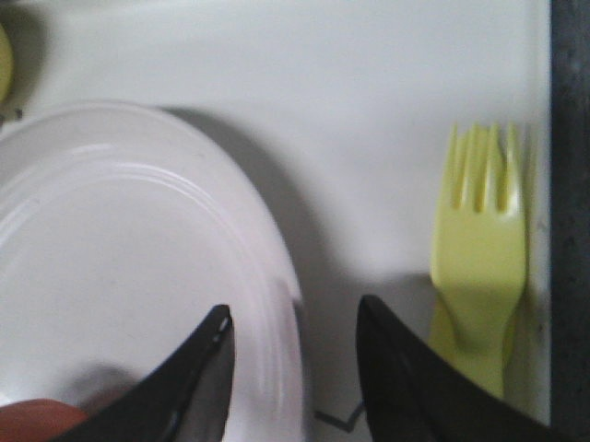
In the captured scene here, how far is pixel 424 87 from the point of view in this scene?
0.154 m

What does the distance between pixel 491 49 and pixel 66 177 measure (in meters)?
0.176

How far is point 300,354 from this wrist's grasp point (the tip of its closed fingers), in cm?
3.2

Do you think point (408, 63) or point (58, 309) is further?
point (58, 309)

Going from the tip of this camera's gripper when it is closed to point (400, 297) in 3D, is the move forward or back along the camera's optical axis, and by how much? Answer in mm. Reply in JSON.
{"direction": "forward", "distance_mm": 23}

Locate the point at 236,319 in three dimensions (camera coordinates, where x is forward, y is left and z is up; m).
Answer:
(0.157, 0.019, -0.037)

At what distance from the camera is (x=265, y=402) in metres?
0.146

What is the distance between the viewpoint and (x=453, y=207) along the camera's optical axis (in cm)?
13.2

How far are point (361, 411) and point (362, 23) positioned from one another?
0.435ft

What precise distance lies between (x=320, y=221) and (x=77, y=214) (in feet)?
0.353

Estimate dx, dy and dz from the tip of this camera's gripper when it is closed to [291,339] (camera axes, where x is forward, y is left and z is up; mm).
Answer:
(32, 3, -10)

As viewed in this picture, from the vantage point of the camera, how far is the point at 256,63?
181 millimetres

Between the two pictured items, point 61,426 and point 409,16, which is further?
point 409,16

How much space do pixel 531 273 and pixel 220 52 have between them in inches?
5.55

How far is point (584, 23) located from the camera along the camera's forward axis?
0.472 ft

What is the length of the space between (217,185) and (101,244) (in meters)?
0.055

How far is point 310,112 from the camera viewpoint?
167 millimetres

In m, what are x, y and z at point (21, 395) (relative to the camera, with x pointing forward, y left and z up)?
(0.180, 0.106, -0.073)

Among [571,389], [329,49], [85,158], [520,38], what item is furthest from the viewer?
[85,158]

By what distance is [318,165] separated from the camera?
0.526 feet

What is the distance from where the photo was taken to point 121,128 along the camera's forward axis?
19.5cm

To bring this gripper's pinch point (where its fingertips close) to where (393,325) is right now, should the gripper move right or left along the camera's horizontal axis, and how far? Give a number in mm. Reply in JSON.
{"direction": "right", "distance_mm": 18}

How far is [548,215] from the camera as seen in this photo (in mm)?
121

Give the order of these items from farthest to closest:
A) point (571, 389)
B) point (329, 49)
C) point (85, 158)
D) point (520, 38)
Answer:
point (85, 158) → point (329, 49) → point (520, 38) → point (571, 389)

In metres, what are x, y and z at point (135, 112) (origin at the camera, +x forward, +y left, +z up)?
(0.188, 0.065, 0.040)

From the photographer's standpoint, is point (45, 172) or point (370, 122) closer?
point (370, 122)

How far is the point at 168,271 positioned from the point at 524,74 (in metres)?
0.136
